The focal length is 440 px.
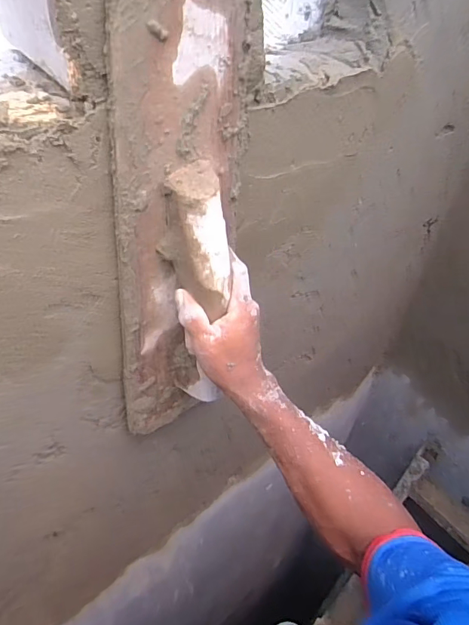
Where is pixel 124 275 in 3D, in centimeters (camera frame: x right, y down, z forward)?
(-9.7, -3.3, 39.5)

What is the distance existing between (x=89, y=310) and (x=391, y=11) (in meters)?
0.446

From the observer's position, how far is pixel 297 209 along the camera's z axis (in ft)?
1.730

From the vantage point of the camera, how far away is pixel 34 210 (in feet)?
1.051

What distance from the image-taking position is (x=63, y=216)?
0.338 m

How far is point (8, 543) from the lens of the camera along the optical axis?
1.768 feet

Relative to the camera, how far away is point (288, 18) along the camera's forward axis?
0.536m

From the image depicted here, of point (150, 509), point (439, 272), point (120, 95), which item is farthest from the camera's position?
point (439, 272)

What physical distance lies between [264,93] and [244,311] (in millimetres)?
205

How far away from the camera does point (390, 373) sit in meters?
1.175

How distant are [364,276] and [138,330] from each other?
0.471 meters

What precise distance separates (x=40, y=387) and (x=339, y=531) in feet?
1.059

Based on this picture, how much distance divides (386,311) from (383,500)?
1.991 ft

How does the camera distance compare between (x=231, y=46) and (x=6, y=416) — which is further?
(x=6, y=416)

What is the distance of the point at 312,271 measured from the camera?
25.23 inches

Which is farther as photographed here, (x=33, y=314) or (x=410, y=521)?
(x=410, y=521)

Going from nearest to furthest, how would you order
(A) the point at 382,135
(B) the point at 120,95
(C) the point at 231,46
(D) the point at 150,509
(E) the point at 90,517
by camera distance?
(B) the point at 120,95 < (C) the point at 231,46 < (A) the point at 382,135 < (E) the point at 90,517 < (D) the point at 150,509

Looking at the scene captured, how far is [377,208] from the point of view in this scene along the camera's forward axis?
65.9cm

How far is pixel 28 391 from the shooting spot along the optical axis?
16.43 inches

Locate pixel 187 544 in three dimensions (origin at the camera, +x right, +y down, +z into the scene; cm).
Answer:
(-10.3, 52.6, 101.2)

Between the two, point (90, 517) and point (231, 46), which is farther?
point (90, 517)

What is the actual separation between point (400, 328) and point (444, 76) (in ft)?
1.992

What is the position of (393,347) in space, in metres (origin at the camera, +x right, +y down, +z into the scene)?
(0.407, 0.087, 1.101)
